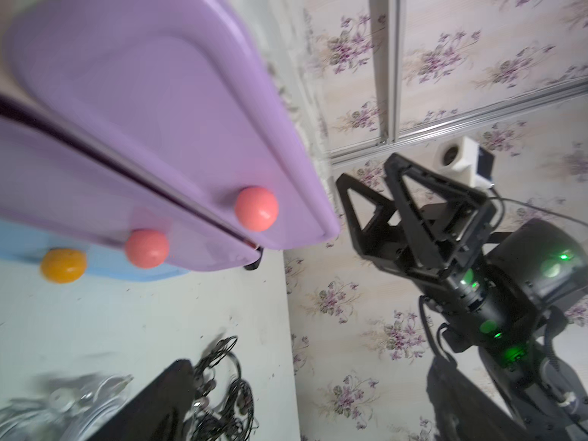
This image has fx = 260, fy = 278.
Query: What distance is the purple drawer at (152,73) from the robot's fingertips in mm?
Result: 104 mm
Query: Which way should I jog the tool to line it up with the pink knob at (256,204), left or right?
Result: left
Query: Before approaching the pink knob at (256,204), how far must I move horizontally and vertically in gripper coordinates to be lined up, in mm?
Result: 27 mm to the left, then 39 mm up
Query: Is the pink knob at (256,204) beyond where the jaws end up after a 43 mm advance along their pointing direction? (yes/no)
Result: yes
